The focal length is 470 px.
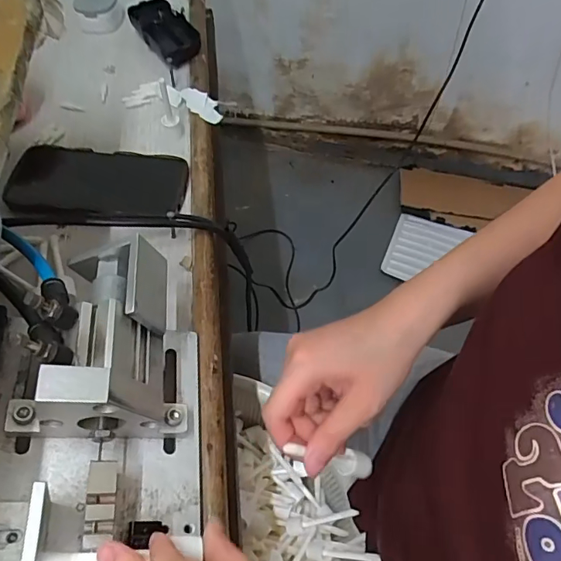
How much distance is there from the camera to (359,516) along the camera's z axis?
45.3 centimetres

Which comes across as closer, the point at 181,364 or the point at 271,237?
the point at 181,364

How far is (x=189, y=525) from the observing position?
11.25 inches

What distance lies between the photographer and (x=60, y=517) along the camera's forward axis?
26.4cm

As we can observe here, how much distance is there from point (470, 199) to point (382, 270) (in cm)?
40.2

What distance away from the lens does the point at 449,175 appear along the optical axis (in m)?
1.571

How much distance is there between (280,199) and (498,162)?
26.86 inches

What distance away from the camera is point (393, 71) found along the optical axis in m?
1.397

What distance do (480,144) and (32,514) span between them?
156.7cm

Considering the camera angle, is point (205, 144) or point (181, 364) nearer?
point (181, 364)

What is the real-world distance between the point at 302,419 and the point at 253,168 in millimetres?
1369

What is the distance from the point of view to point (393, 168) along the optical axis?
163.9 centimetres

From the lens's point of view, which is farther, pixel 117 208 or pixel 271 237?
pixel 271 237

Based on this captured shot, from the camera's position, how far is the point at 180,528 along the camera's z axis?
283 millimetres

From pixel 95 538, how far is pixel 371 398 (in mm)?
176

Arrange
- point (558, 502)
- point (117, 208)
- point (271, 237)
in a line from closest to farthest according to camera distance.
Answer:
point (558, 502), point (117, 208), point (271, 237)

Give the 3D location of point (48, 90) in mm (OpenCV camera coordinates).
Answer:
(-266, -217, 542)

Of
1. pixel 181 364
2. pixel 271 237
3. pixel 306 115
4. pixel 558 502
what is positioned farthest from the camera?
pixel 306 115

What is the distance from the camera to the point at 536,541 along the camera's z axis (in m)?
0.196

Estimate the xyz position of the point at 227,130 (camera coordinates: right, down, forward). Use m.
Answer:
(-0.176, -0.493, 1.590)

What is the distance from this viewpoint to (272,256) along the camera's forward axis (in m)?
1.392

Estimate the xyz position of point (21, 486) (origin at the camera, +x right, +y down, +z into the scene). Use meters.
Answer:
(-0.153, 0.122, 0.264)

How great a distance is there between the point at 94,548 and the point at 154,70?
0.522m
